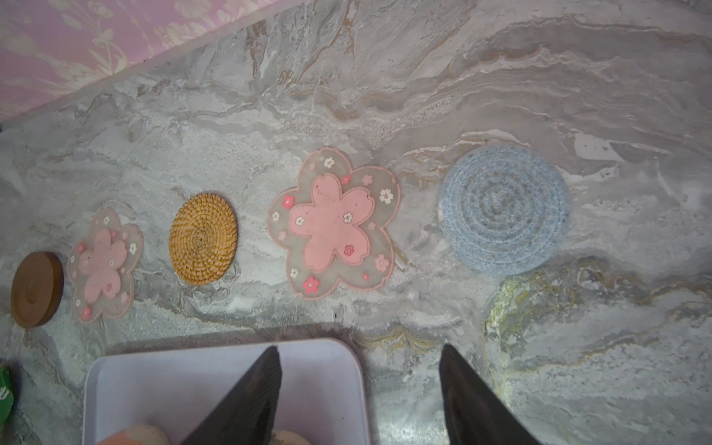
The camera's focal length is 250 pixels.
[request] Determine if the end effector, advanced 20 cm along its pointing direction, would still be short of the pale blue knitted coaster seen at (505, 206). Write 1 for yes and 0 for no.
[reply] 0
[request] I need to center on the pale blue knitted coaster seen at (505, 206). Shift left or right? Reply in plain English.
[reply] Right, I think.
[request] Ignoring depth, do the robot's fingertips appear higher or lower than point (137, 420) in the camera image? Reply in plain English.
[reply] In the camera image, the robot's fingertips appear higher than point (137, 420).
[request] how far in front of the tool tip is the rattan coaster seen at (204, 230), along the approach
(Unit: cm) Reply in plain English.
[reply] Around 21 cm forward.
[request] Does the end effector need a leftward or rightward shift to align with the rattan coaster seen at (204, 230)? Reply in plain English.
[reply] Left, no doubt.
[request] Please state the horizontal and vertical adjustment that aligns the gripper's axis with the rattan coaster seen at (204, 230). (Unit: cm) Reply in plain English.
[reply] Shift 19 cm left and 7 cm down.
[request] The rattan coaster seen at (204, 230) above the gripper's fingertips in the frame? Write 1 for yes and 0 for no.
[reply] 1.
